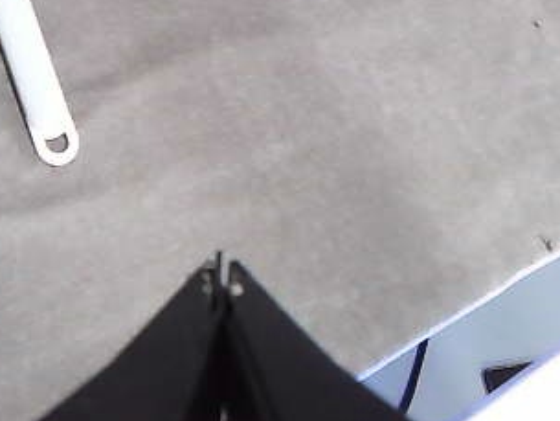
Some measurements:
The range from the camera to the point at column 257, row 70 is 44.1 cm.
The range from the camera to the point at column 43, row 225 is 35.6 cm.
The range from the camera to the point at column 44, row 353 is 33.8 cm.
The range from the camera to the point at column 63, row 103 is 36.8 cm.
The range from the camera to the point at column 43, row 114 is 36.1 cm.
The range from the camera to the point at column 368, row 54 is 48.3 cm.
